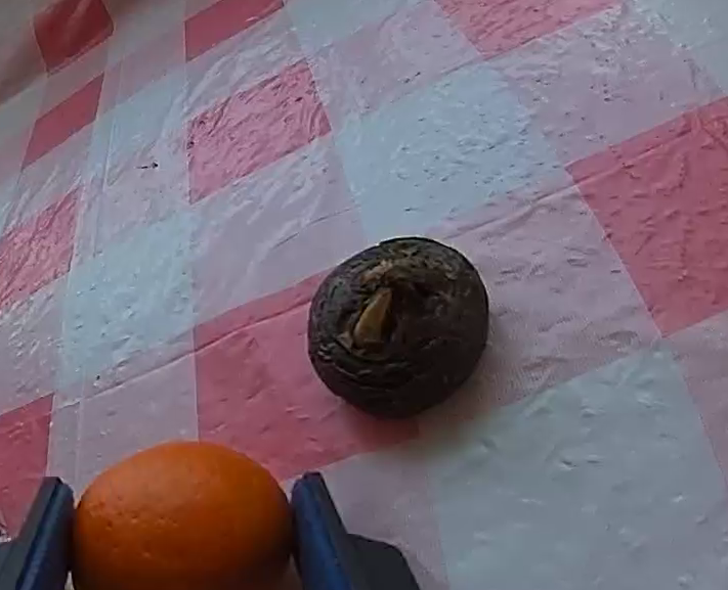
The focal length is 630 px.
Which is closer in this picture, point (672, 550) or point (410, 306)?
point (672, 550)

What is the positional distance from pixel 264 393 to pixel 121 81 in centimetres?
23.5

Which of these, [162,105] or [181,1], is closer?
[162,105]

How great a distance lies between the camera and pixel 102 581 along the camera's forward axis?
3.74 inches

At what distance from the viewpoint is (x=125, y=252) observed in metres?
0.22

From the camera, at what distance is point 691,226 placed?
0.446ft

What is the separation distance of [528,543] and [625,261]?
0.07 metres

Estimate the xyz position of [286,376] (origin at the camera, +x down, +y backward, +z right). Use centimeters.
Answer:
(2.1, -15.7, -1.9)

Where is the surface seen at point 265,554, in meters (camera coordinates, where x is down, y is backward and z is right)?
(0.046, -0.103, -0.016)

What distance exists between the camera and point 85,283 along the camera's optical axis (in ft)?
0.71

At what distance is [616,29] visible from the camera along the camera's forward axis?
0.595 ft

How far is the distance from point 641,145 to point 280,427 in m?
0.12

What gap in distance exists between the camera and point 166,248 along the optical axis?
0.21 m

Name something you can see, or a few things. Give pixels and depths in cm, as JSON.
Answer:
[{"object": "dark wrinkled round fruit", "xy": [398, 327], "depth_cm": 12.6}, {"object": "orange", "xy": [183, 547], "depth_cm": 9.6}]

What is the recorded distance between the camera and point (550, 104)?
0.17m

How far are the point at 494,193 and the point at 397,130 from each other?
0.04 meters

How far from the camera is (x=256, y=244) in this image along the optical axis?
0.19 metres

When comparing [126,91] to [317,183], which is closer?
[317,183]
